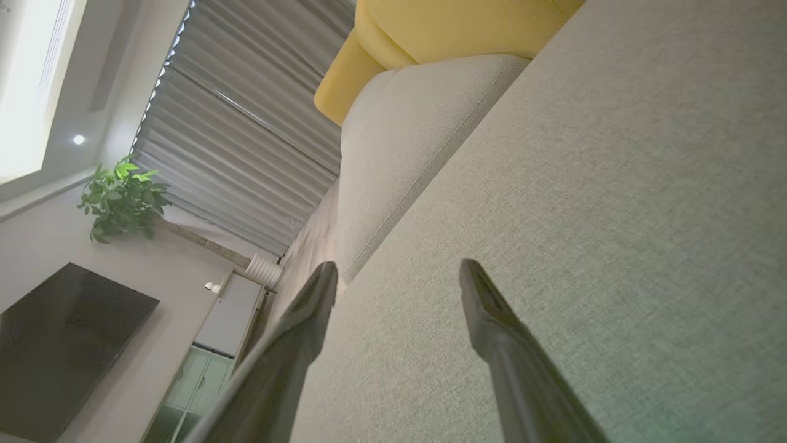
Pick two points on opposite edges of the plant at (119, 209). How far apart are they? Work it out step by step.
Physical size ≈ 71.8 cm
Edges: (103, 242), (137, 173)
Size in the image = √((137 − 103)² + (242 − 173)²) = 77 px
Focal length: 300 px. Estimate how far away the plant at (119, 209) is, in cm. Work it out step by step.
Depth = focal length × physical size / size in the image = 300 × 71.8 / 77 = 279.7 cm
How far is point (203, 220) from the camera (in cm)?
378.3
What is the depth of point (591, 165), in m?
0.185
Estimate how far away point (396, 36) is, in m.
1.199
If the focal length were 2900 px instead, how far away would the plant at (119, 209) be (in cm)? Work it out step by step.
Depth = focal length × physical size / size in the image = 2900 × 71.8 / 77 = 2704.2 cm
